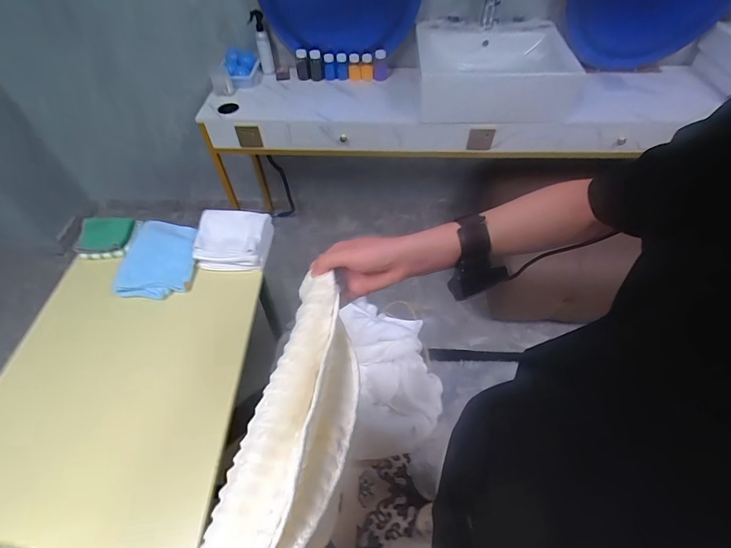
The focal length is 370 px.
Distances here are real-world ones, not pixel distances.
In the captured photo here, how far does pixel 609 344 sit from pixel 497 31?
4.519ft

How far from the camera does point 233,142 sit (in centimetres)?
142.5

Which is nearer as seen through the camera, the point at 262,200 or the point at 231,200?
the point at 231,200

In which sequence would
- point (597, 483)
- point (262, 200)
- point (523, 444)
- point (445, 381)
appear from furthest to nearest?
1. point (262, 200)
2. point (445, 381)
3. point (523, 444)
4. point (597, 483)

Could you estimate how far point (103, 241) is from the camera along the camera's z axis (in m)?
0.978

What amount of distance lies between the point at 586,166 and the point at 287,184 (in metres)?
1.644

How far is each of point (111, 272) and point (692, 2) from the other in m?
2.147

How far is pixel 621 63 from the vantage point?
143.3cm

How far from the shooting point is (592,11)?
1.327 m

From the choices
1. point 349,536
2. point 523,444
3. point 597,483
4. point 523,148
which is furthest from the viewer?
point 523,148

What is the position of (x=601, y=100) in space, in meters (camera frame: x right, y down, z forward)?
(0.836, -0.616, 1.321)

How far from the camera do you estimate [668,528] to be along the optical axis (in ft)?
0.942

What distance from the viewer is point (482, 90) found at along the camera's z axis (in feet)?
4.354

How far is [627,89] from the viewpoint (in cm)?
133.1

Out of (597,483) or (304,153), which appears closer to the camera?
(597,483)

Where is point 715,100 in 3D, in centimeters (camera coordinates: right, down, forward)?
(126.9, -63.0, 135.1)

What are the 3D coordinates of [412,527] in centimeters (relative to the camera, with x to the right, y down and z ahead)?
(15.6, 84.1, 123.3)

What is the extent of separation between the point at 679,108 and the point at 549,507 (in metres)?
1.620

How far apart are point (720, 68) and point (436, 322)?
1.440m

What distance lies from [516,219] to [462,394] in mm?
1221

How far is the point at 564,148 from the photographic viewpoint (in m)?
1.356

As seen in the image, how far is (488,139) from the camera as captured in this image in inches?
53.87
